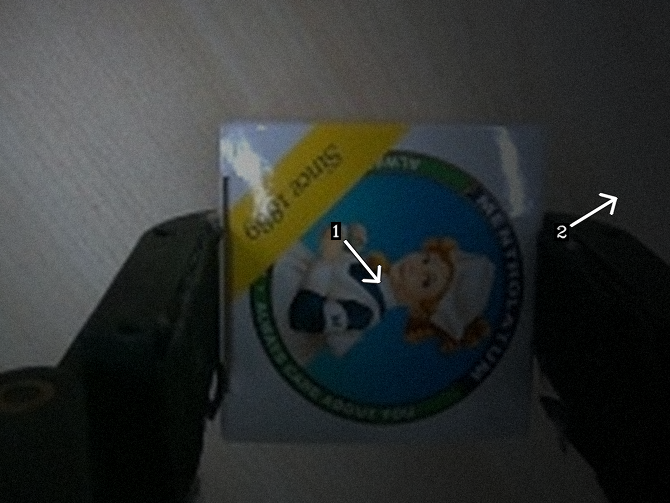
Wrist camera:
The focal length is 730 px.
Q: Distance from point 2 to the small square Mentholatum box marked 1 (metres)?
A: 0.082 meters
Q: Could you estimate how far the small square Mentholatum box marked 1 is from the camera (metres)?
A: 0.105 meters
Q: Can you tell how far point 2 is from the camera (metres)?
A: 0.163 meters
